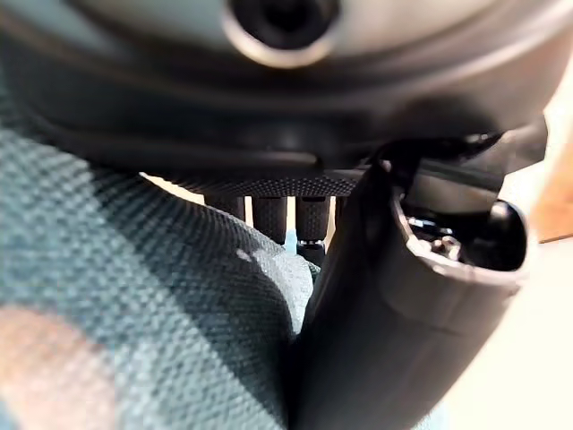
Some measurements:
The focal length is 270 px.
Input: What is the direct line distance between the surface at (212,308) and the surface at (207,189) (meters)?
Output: ~0.036 meters
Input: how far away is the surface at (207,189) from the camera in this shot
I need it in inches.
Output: ~3.3 inches
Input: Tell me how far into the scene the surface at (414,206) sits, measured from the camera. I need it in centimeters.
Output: ~6.6 centimeters
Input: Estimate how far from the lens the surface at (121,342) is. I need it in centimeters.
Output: ~5.5 centimeters
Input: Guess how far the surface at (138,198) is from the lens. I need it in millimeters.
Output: ~69 millimeters
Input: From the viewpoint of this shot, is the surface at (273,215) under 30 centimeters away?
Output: yes
